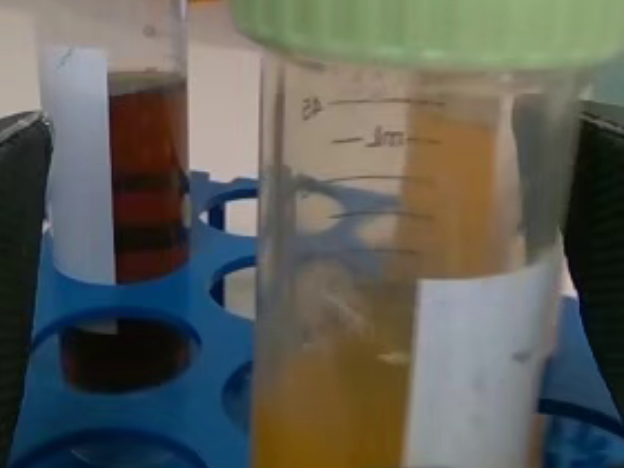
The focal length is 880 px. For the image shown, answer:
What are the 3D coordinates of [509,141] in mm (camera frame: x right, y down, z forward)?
(15, -7, 71)

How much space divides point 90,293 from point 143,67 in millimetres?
43

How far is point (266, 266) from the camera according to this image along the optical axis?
8.5 cm

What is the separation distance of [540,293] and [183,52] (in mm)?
101

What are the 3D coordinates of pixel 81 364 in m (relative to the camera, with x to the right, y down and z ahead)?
(-0.039, 0.022, 0.150)

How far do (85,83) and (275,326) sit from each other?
0.08m

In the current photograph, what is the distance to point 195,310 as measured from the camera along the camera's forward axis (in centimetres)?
15.8

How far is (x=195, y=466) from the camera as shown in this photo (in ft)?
0.40

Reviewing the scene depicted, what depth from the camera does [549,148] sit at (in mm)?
73

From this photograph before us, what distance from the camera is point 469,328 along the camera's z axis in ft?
0.26

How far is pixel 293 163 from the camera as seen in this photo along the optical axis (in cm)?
7.8

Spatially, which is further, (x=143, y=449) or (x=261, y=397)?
(x=143, y=449)

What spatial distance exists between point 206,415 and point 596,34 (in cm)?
8.2

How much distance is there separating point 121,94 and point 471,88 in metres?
0.10

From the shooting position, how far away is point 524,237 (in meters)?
0.08

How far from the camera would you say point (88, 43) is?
15.0 cm

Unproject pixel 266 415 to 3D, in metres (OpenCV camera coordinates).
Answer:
(-0.005, 0.017, 0.088)

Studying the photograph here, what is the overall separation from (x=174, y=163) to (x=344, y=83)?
99 millimetres

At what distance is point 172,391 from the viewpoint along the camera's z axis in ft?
0.44

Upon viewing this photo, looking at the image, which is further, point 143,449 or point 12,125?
point 143,449
